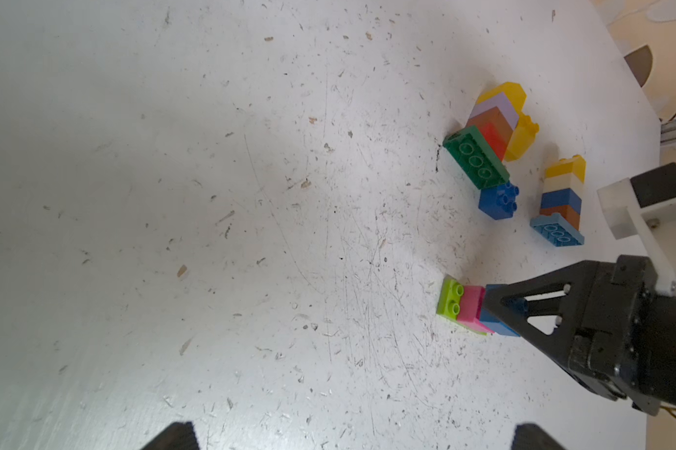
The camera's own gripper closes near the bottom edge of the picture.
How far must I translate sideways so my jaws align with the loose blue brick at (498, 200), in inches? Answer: right by 5.5 inches
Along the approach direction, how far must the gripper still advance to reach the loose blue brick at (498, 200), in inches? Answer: around 9.6 inches
